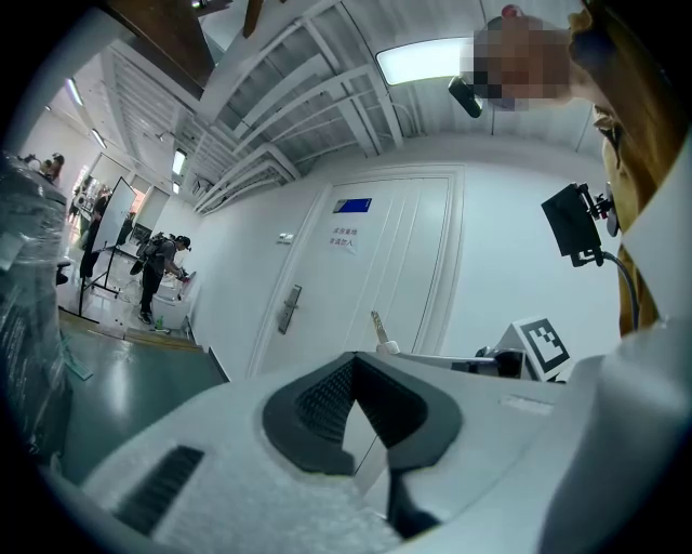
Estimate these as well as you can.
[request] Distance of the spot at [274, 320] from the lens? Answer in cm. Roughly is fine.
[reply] 107 cm
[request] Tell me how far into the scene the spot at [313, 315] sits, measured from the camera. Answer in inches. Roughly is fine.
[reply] 37 in
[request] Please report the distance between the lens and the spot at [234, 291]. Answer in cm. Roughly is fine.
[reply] 146 cm
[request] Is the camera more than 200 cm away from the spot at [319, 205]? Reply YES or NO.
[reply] NO
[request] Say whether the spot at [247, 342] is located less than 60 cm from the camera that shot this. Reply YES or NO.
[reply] NO
